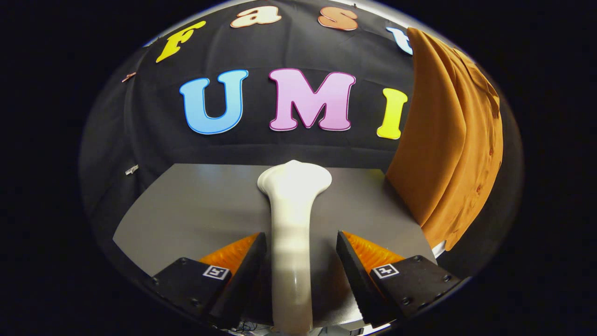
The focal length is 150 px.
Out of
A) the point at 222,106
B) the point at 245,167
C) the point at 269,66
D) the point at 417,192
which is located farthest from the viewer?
the point at 222,106

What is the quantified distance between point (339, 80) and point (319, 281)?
27.95 inches

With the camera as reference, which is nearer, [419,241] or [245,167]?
[419,241]

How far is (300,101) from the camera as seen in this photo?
1.799 feet

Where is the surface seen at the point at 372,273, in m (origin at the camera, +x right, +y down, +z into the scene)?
(0.042, 0.067, 0.064)

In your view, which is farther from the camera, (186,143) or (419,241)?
(186,143)

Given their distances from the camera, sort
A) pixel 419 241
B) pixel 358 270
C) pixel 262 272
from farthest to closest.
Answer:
pixel 419 241 → pixel 262 272 → pixel 358 270

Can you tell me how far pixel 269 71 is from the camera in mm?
457

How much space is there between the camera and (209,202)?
0.216 m

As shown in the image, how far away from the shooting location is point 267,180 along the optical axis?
22.8 cm

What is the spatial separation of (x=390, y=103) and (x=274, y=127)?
578 mm

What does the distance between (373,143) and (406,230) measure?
24.76 inches

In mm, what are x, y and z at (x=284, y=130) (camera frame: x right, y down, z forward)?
(-72, -206, 610)

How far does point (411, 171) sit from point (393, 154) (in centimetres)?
65.7

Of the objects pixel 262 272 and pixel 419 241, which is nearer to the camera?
pixel 262 272

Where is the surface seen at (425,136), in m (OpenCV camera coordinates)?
(0.172, -0.060, 0.155)

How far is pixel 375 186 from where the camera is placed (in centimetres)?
26.0

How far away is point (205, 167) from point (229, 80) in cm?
43.2

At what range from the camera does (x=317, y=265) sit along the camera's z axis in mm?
138

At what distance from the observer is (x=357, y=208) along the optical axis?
21.3 centimetres

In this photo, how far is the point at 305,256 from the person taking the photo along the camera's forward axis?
0.413 ft

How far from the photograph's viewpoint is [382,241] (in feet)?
0.522

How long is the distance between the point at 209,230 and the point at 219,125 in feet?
1.788
